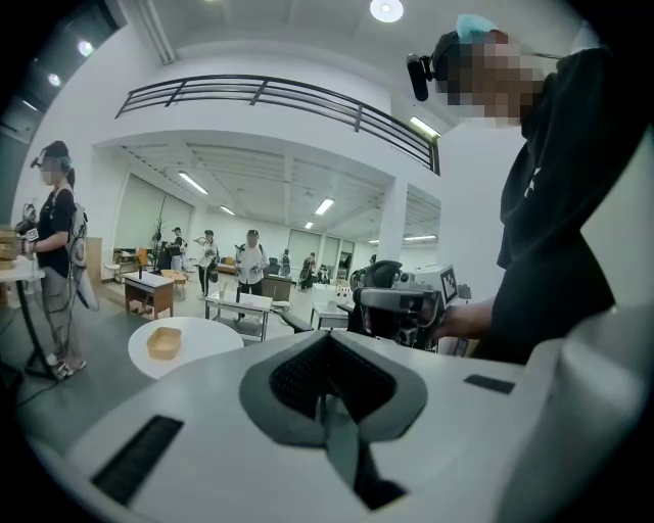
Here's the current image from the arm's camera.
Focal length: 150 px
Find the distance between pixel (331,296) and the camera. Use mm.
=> Maybe 4325 mm.
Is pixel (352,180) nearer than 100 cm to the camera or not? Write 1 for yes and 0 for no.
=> 0
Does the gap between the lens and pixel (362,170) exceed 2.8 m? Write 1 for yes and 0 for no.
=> 0
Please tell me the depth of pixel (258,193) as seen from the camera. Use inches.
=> About 148.5 in from the camera.
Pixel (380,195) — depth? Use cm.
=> It's roughly 293.3 cm from the lens.
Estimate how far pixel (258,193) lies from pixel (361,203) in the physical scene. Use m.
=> approx 2.702 m
